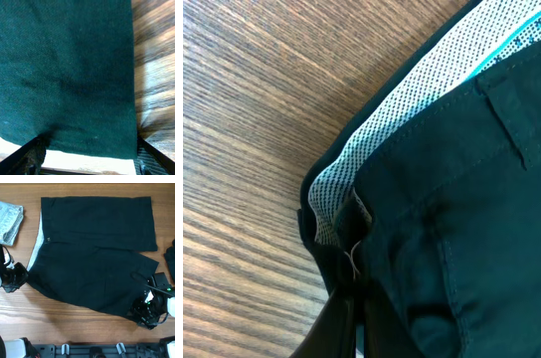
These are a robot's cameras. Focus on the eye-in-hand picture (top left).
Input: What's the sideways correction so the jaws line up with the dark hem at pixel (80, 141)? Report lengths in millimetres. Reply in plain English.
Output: Roughly 5 mm left for the dark hem at pixel (80, 141).
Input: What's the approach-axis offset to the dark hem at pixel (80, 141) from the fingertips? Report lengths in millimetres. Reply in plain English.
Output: 7 mm ahead.
